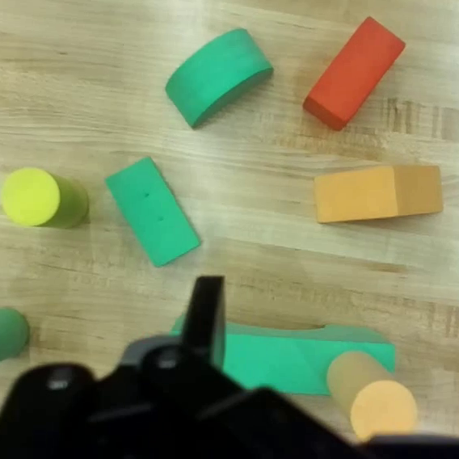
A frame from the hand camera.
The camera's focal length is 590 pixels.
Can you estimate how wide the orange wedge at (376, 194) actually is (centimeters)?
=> ~4cm.
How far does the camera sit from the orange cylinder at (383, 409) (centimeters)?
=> ~32cm.
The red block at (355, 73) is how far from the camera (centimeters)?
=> ~43cm.
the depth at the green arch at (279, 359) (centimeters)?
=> ~39cm.
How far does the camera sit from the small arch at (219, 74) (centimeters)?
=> ~42cm.
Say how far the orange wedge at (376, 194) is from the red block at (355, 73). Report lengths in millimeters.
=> ~89mm.
